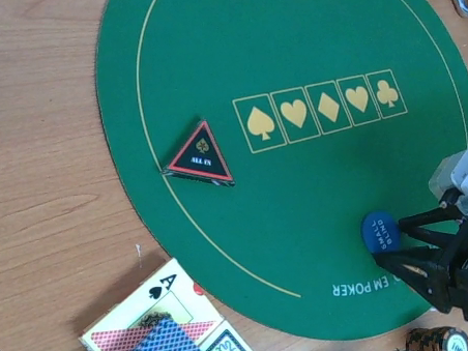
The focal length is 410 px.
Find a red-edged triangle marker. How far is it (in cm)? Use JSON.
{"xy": [199, 161], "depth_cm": 35.4}
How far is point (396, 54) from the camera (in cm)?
48.3
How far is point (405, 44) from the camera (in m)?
0.49
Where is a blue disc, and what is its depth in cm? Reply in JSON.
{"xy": [381, 233], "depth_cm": 42.2}
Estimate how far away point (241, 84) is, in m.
0.40
